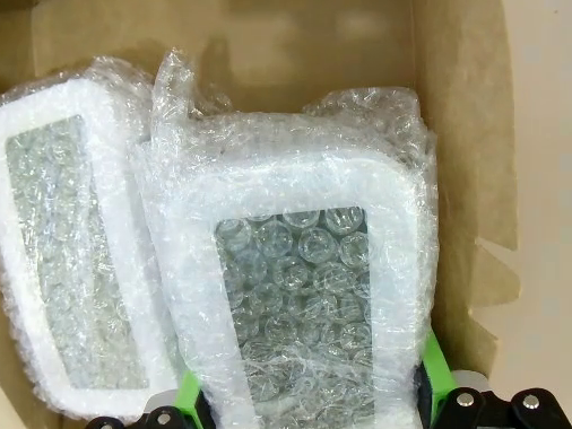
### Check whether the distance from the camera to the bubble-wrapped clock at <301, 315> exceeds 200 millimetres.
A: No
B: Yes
A

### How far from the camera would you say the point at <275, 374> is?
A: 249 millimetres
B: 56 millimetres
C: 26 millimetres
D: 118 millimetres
D

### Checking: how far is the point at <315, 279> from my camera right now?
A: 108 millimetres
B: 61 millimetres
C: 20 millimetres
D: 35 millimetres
A

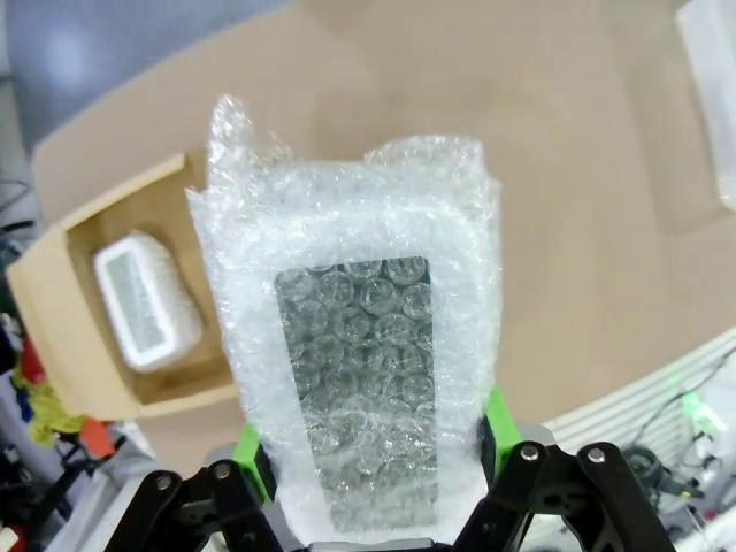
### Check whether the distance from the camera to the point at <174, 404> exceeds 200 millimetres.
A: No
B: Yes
B

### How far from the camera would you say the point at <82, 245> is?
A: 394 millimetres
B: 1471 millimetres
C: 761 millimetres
A

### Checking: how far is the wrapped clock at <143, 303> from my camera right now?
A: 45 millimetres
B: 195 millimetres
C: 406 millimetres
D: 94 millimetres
C

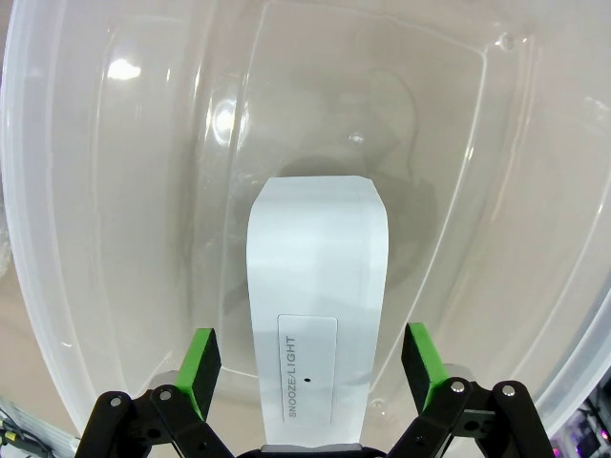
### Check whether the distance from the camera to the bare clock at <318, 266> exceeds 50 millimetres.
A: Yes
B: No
A

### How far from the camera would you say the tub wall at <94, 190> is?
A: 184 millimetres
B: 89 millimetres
A

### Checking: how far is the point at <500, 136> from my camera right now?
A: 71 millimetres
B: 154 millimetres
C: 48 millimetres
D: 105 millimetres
B

